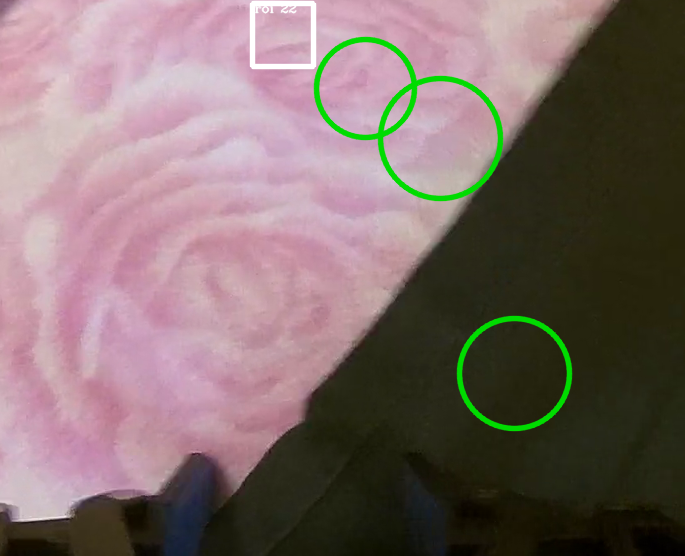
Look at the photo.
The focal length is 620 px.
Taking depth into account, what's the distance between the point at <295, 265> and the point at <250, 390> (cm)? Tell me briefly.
3.6 centimetres or so.
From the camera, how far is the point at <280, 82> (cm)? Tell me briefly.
The depth is 19.6 centimetres.
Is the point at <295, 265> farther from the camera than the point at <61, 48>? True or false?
false
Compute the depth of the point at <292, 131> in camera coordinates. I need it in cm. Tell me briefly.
It's 18.8 centimetres away.
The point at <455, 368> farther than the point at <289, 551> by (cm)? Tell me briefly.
Looks like 2.1 centimetres.
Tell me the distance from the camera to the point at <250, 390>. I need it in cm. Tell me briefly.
Depth: 15.7 centimetres.
